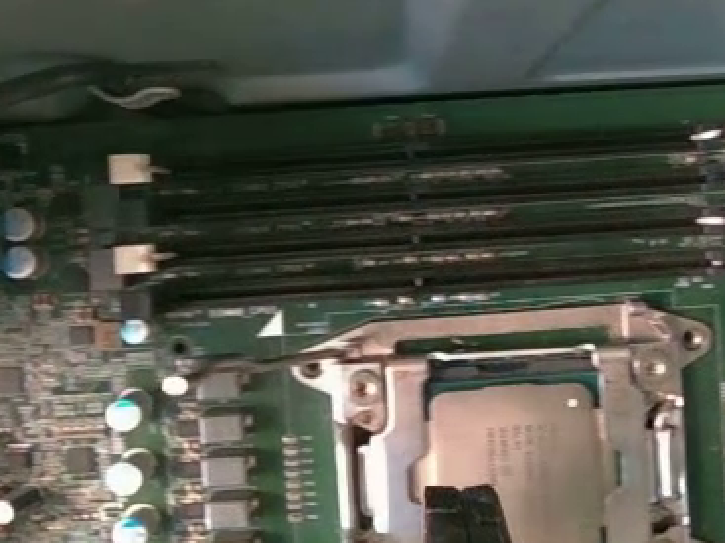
What is the depth value of the silvery cpu cover at pixel (376, 435), in inches? Leave out the unit.

7.4

What is the depth value of point (97, 255), in inches? Leave out the unit.

7.6

What is the depth value of point (190, 312), in inches? Leave out the unit.

7.7

What is the depth value of point (269, 30), in inches? Leave out the unit.

5.6

What is the depth value of point (190, 196), in inches? Leave out the unit.

7.5

What is the depth value of point (265, 506), in inches? Leave out the unit.

7.8

What's the depth of point (710, 309) in this frame, in inches? Leave out the unit.

7.5

